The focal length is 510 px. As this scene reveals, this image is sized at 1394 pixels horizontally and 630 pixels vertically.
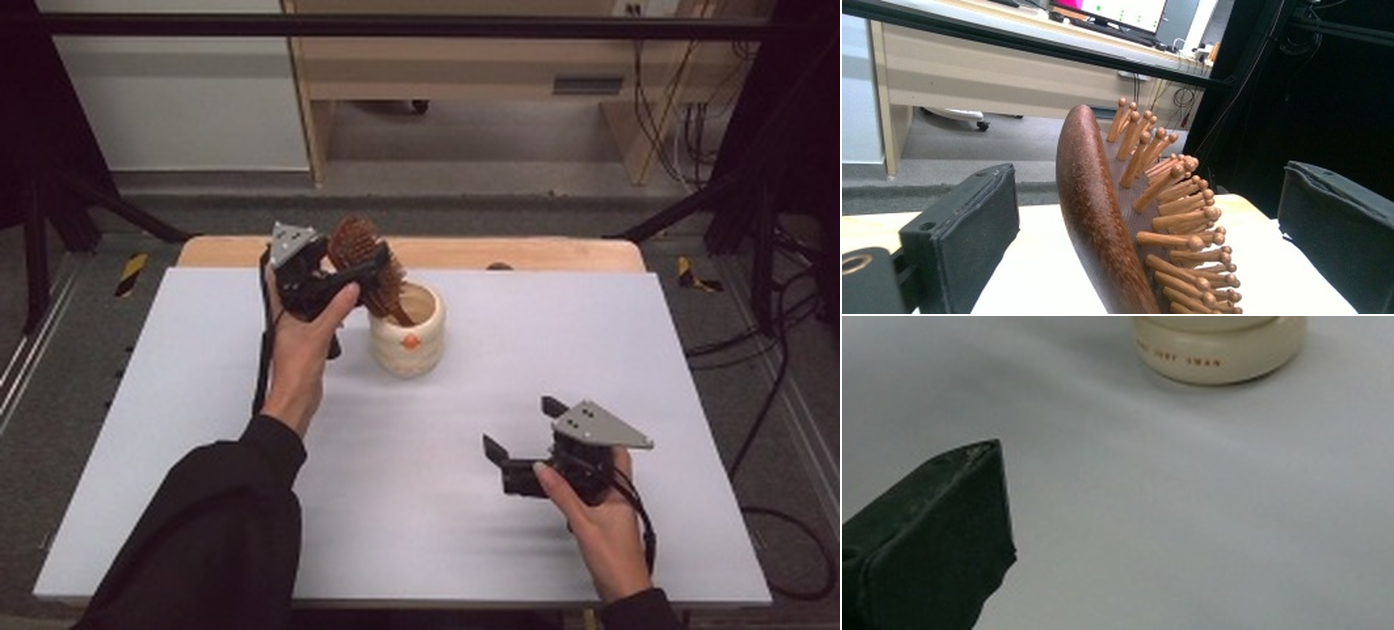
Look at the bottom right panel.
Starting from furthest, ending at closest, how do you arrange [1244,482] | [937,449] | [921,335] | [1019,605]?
[921,335] > [937,449] > [1244,482] > [1019,605]

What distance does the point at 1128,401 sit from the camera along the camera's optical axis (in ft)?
0.914

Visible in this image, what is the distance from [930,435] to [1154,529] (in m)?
0.142

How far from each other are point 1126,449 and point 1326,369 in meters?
0.123

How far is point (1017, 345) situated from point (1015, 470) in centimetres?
12.7

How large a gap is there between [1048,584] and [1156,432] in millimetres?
93

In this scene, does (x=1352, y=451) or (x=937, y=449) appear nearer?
(x=1352, y=451)

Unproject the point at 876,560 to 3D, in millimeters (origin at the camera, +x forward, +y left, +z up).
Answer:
(63, 26, -9)

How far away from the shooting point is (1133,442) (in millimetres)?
253

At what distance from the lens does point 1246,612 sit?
0.176 m

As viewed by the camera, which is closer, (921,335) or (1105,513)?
(1105,513)

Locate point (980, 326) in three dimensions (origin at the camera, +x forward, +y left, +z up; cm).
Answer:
(37.6, 9.7, 10.5)

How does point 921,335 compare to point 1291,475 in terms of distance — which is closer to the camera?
point 1291,475

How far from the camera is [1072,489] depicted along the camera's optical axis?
0.236 metres

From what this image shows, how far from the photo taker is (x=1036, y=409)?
0.944 feet

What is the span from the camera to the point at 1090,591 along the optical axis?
0.195 metres

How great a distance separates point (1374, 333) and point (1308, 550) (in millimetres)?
175

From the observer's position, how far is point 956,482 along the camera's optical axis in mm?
77

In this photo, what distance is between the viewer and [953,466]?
0.265 ft

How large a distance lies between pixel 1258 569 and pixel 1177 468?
6.5cm

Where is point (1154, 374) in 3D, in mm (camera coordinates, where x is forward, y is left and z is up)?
(296, -22, 58)

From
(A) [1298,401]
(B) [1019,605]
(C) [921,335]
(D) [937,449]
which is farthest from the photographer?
(C) [921,335]

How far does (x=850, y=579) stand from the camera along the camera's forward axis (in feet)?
0.200
